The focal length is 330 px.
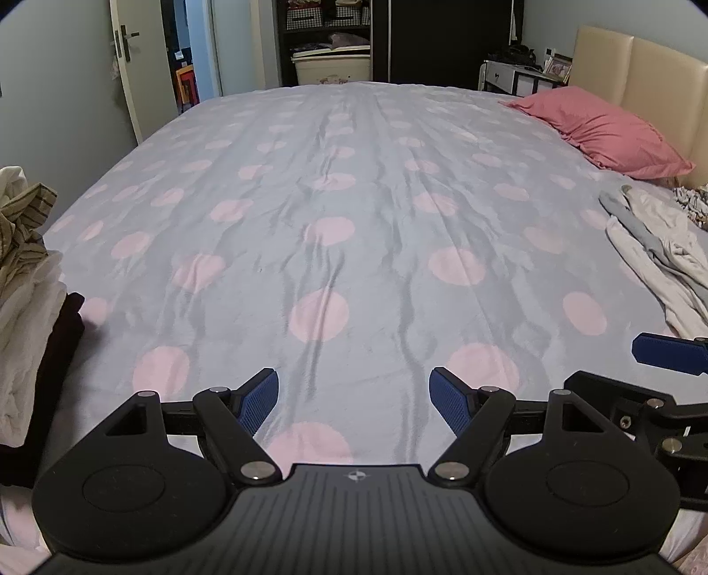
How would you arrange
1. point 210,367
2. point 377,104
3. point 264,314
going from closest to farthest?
point 210,367
point 264,314
point 377,104

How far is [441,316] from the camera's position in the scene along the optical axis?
0.351 m

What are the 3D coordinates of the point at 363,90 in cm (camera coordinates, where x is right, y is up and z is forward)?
(2.6, 83.4, 116.9)

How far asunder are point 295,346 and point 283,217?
0.239m

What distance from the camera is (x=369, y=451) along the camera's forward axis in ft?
0.813

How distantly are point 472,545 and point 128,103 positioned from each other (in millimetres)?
2316

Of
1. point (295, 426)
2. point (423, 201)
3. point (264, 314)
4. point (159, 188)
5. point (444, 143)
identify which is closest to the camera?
point (295, 426)

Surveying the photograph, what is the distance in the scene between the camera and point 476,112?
38.87 inches

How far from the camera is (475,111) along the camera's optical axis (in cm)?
99.8

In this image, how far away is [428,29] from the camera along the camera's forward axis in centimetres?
174.0

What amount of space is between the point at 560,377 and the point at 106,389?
1.605ft

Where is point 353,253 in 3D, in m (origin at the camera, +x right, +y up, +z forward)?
(-0.005, 0.053, 0.424)

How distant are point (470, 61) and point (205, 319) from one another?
2498 mm

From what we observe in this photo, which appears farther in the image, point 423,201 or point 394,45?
point 394,45

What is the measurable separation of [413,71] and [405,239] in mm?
2201

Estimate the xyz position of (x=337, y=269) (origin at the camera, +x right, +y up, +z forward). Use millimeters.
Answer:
(-24, 30, 401)

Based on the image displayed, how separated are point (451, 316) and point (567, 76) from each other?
1.878 meters

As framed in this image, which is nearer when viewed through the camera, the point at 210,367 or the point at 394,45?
the point at 210,367

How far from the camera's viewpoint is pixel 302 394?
28.6cm

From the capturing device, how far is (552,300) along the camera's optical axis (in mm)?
366

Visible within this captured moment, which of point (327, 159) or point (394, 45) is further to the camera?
point (394, 45)

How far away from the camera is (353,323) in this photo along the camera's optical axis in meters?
0.344

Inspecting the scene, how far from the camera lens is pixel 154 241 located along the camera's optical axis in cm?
45.5
